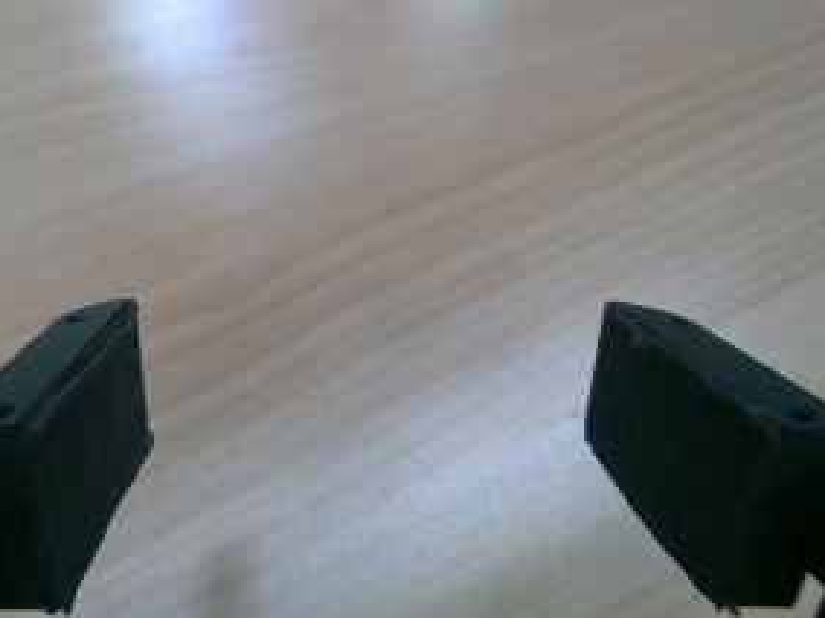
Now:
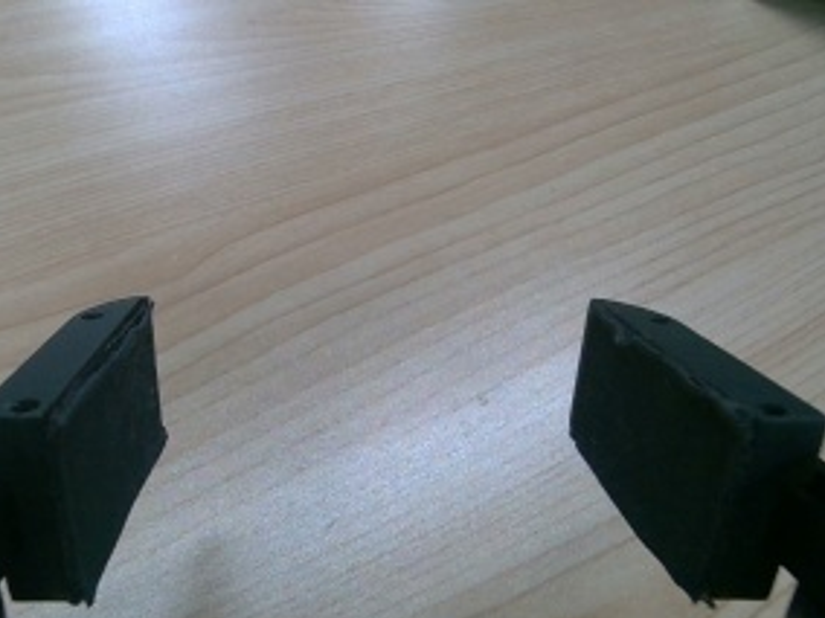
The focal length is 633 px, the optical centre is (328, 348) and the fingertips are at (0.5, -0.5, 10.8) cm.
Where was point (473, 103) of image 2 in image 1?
[543, 100]
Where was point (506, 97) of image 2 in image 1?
[578, 91]
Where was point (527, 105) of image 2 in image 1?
[601, 98]
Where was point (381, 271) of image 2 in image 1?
[459, 280]
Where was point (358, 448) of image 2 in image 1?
[445, 469]
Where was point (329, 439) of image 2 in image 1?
[412, 460]
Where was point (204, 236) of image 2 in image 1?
[273, 252]
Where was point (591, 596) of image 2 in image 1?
out of view
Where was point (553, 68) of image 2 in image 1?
[626, 57]
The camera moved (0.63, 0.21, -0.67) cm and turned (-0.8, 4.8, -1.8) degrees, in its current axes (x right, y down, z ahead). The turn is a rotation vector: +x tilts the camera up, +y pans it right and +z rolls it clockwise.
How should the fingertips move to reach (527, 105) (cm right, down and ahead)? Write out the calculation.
Match in image 1: (601, 98)
Lens distortion: small, but there's too little parallax to triangulate reliably
Depth ≈ 22.6 cm
Right of the camera = (x − centre x) × depth / focal length = (527 − 328) × 22.6 / 633 = 7.1 cm
Down from the camera = (y − centre y) × depth / focal length = (105 − 348) × 22.6 / 633 = -8.7 cm
Offset = (right, down, depth) − fingertips = (7.1, -8.7, 22.6) − (0.5, -0.5, 10.8) = (6.6, -8.2, 11.8) cm
Is that point where the fingertips would close? no
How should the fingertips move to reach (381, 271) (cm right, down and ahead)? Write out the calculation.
Match in image 1: (459, 280)
Lens distortion: small
Corrected for the turn = (459, 280) rotated by (0.8, -4.8, 1.8) degrees = (407, 275)
Parallax in x = 407 − 381 = 26 px
Pixels from centre = 407 − 328 = 79 px
Depth = (focal length × move right − pixels from centre × move ahead) / parallax = (633 × 0.63 − 79 × (-0.67)) / 26 = (398.79 − (-52.93)) / 26 = 451.72 / 26 = 17.4 cm
Right of the camera = (x − centre x) × depth / focal length = (381 − 328) × 17.4 / 633 = 1.5 cm
Down from the camera = (y − centre y) × depth / focal length = (271 − 348) × 17.4 / 633 = -2.1 cm
Offset = (right, down, depth) − fingertips = (1.5, -2.1, 17.4) − (0.5, -0.5, 10.8) = (1.0, -1.6, 6.6) cm
Is that point where the fingertips would close? no
